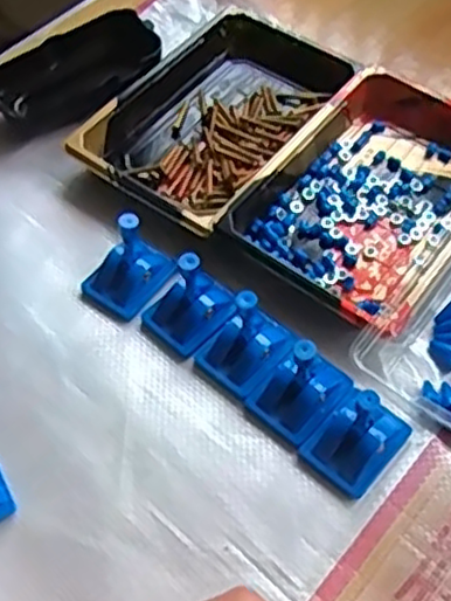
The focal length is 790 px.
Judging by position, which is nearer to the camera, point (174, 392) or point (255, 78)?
point (174, 392)

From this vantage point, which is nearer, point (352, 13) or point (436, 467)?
point (436, 467)

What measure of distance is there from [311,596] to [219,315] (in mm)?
137

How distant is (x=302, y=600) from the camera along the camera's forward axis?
0.331m

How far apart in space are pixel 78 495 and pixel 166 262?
129 millimetres

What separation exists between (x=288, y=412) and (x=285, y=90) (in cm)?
22.7

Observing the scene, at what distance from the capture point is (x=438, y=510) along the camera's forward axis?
0.350 metres

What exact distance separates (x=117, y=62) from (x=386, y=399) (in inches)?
10.85

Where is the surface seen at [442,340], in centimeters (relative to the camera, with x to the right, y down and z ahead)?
(10.8, 2.0, 39.6)

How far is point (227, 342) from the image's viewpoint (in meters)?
0.387

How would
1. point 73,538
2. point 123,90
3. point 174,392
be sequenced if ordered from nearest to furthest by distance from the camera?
point 73,538 < point 174,392 < point 123,90

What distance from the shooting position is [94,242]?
440 mm

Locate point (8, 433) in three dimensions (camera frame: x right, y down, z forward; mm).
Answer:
(-100, 61, 371)

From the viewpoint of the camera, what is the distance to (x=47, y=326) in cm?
40.5

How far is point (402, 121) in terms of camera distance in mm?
476

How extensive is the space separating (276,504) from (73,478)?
0.300ft

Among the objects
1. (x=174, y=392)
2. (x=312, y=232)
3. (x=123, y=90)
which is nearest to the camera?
(x=174, y=392)

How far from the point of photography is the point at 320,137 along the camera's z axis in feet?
1.527

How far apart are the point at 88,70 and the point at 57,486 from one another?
0.898ft

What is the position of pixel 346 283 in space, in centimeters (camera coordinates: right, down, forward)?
(6.3, -0.9, 41.7)

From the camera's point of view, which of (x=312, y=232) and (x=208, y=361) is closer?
(x=208, y=361)

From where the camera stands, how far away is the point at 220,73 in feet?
1.698

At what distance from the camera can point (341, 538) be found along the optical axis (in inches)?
13.62
